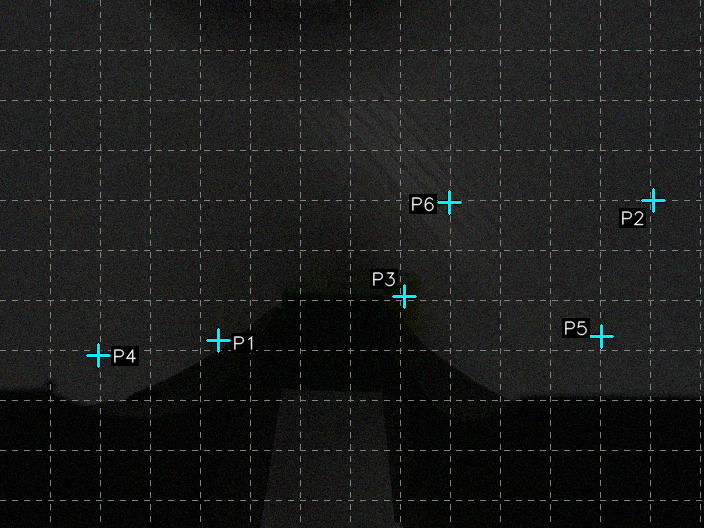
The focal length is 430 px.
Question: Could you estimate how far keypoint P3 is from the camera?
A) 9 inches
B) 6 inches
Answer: B

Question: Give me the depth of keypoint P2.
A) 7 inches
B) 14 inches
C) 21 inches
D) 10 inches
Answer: A

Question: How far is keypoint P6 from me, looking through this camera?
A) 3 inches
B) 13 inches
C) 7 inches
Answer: C

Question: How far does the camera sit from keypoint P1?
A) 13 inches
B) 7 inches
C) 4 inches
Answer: B

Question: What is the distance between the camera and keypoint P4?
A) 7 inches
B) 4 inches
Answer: A

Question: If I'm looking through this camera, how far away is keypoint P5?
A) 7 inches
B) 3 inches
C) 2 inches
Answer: A

